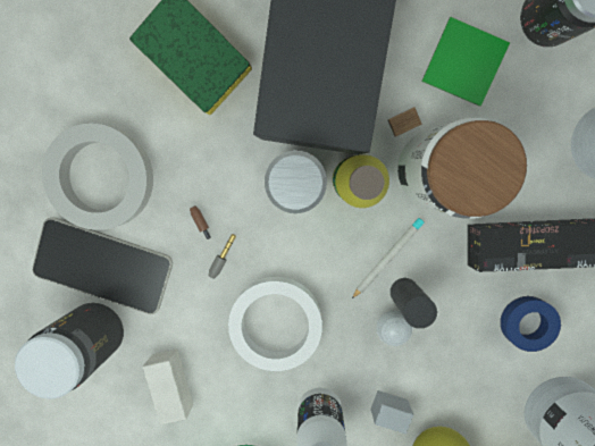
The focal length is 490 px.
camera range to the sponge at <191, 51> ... 51 cm
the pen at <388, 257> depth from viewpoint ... 55 cm
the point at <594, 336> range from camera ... 56 cm
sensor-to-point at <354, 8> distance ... 44 cm
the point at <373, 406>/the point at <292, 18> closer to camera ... the point at <292, 18>
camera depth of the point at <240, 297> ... 54 cm
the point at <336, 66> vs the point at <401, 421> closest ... the point at <336, 66>
